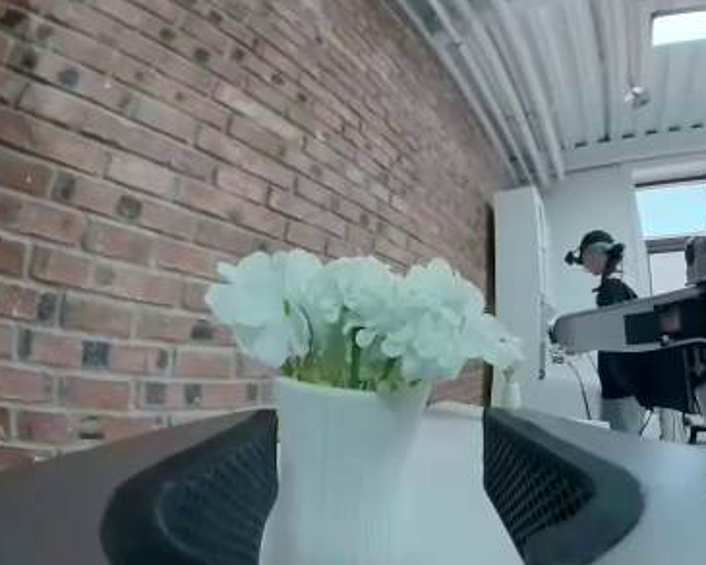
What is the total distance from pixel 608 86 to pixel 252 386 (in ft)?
10.098

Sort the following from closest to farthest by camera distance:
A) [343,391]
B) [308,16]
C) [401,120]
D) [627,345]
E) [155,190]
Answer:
[343,391], [627,345], [155,190], [308,16], [401,120]

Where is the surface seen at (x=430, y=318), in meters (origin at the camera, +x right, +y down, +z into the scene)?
(0.025, 0.012, 0.092)

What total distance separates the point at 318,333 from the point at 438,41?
194.1 cm

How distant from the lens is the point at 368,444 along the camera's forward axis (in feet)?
0.347

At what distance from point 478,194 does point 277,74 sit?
1451 millimetres

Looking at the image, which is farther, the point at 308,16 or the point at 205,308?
the point at 308,16

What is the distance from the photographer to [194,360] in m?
0.488

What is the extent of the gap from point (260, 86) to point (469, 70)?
152.3 cm

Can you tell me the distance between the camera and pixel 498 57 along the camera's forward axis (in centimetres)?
127.9

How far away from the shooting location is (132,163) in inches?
16.09

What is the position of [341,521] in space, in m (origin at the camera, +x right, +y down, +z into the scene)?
(-0.007, 0.102, 0.106)

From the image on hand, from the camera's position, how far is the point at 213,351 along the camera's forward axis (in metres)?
0.515

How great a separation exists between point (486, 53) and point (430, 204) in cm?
104.1

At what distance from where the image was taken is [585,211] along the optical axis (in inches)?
88.90

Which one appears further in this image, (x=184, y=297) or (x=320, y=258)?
(x=320, y=258)

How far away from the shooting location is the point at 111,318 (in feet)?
1.284

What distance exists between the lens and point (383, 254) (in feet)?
2.986

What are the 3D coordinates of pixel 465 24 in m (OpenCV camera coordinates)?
(0.567, -1.361, 1.148)

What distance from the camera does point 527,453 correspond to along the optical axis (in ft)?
0.197

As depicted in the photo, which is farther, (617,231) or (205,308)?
(617,231)

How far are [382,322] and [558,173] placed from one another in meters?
3.098

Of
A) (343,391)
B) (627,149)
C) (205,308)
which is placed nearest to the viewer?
(343,391)
